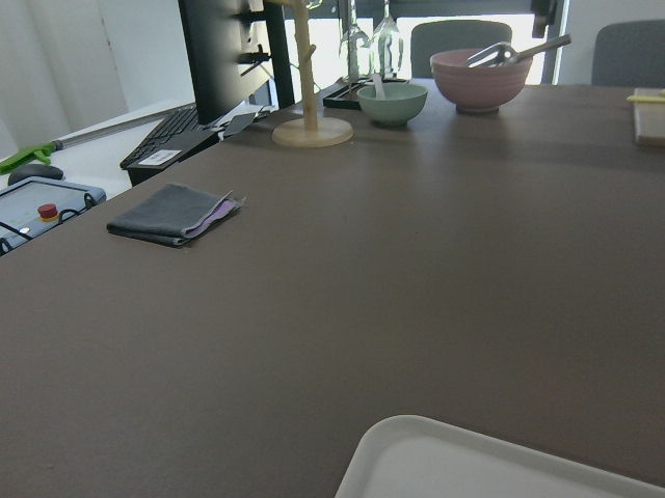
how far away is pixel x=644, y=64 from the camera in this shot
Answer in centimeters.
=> 181.4 centimeters.
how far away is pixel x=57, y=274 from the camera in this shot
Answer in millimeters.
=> 532 millimeters.
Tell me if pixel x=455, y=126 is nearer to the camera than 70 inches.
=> Yes.
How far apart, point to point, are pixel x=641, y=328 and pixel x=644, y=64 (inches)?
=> 73.1 inches.
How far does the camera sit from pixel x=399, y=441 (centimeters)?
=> 31.7 centimeters.
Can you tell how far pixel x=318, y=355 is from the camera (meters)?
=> 0.397 meters.
